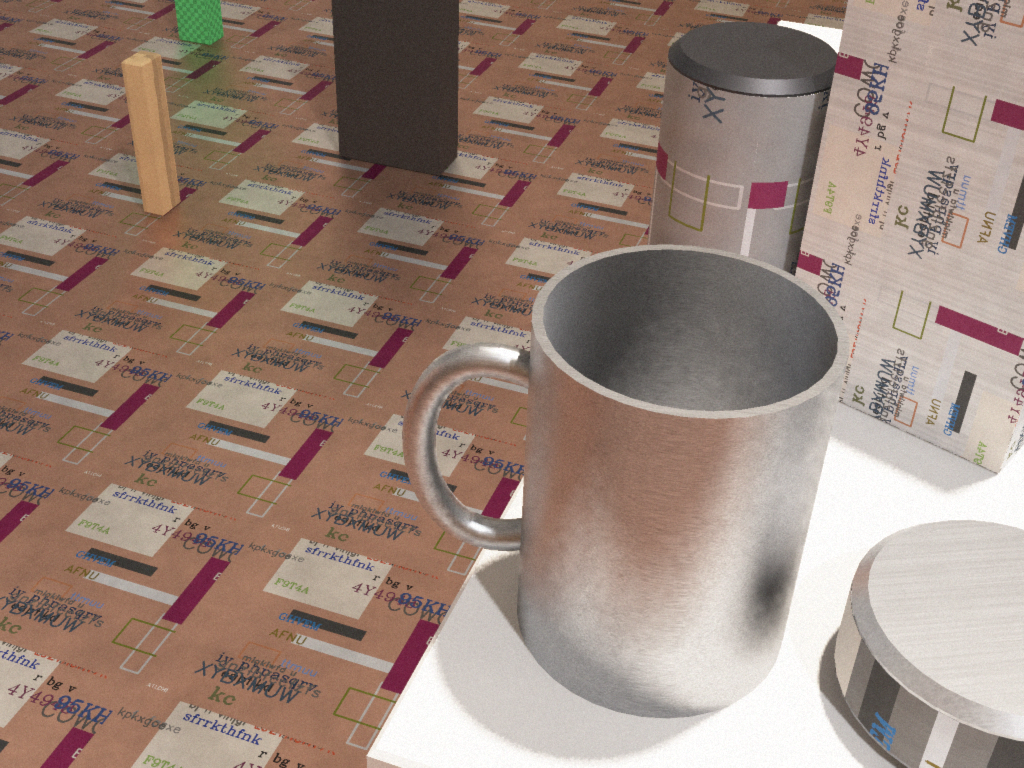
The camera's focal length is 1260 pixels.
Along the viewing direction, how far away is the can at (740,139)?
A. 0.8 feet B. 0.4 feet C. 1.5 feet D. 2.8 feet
C
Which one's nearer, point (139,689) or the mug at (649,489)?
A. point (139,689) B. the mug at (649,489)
B
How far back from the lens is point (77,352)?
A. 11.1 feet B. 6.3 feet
B
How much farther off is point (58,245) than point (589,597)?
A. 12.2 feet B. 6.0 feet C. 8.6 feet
B
